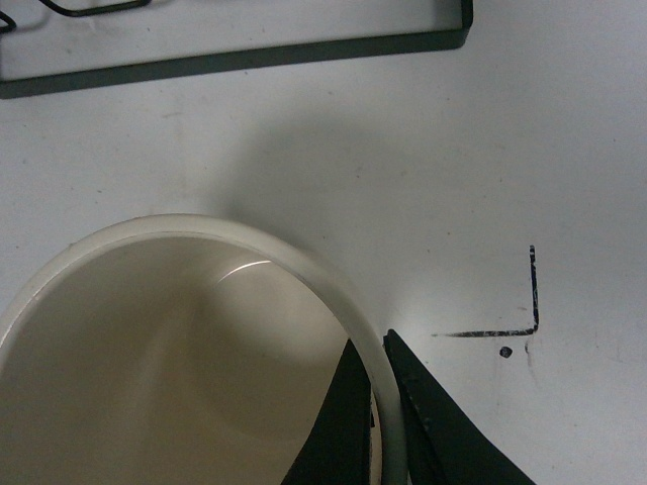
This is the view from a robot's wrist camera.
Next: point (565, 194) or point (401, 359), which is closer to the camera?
Point (401, 359) is nearer.

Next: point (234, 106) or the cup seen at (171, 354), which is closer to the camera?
The cup seen at (171, 354) is nearer.

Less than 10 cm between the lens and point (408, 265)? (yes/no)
No

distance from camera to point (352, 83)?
18.6 cm.

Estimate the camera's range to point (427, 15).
Approximately 17.9 cm.

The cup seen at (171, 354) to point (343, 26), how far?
Looks like 15.9 cm.

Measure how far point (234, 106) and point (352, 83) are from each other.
Around 5.7 cm, point to point.

